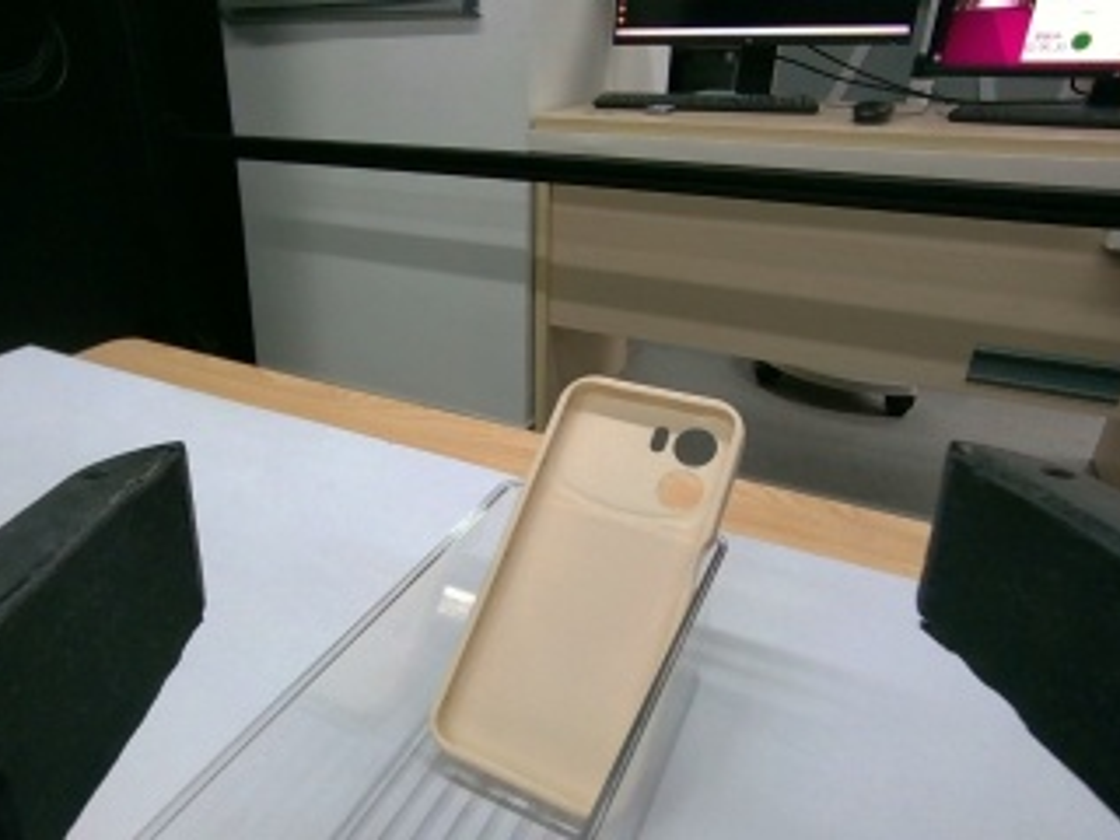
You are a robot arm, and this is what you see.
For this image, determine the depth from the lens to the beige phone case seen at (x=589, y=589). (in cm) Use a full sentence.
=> The beige phone case seen at (x=589, y=589) appears at a camera distance of 30.0cm.
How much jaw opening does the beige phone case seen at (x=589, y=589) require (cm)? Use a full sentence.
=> Side to side, the width of the beige phone case seen at (x=589, y=589) is about 7.5cm.
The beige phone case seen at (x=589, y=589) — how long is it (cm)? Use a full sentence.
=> Measured along its longest side, the beige phone case seen at (x=589, y=589) is about 16.6cm.
